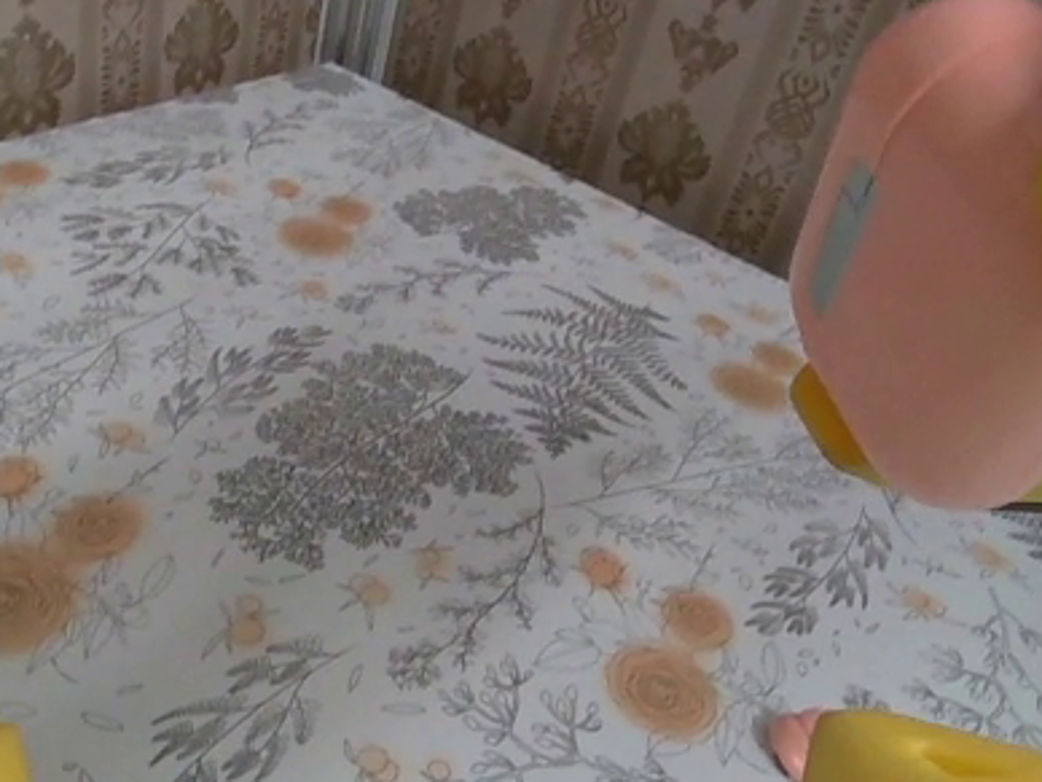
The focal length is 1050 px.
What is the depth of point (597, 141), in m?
0.736
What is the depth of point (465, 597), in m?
0.374
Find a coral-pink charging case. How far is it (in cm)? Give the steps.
Position in the image: (965, 350)
Opposite edges: (904, 17), (1036, 482)
Size in the image = sqrt((1036 - 904)^2 + (482 - 17)^2) = 483 px
Real size ≈ 5.3 cm
Distance from the camera = focal length * real size / size in the image = 1050 * 5.3 / 483 = 11.5 cm
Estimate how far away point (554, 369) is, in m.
0.505
